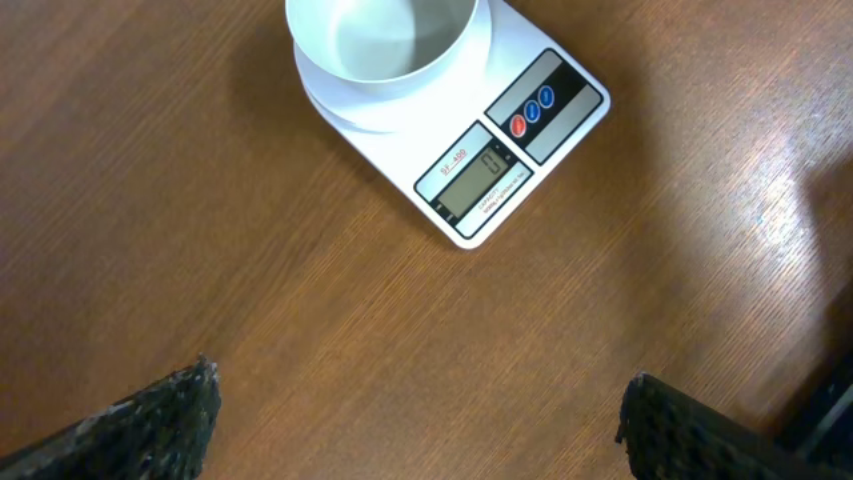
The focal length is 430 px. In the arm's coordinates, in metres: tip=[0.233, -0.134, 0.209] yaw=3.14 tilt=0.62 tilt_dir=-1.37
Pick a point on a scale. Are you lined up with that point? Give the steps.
Scale: at (467, 140)
Where the gripper would land if it went straight down: (468, 335)
Gap right in the picture ≈ 0.001 m
Gap up in the picture ≈ 0.136 m
Picture right, in the arm's axes = (cos(yaw), sin(yaw)) = (cos(3.14), sin(3.14)) = (-1.000, 0.002)
Picture up, in the arm's axes = (-sin(yaw), cos(yaw)) = (-0.002, -1.000)
Move = gap right · picture right + gap up · picture up = 0.001 · (-1.000, 0.002) + 0.136 · (-0.002, -1.000) = (-0.001, -0.136) m
Goal = tip + move = (0.233, -0.134) + (-0.001, -0.136) = (0.232, -0.270) m
Length of the move = √((-0.001)² + (-0.136)²) = 0.136 m
Lined up (within 0.02 m)? 0.136 ≥ 0.02, so no
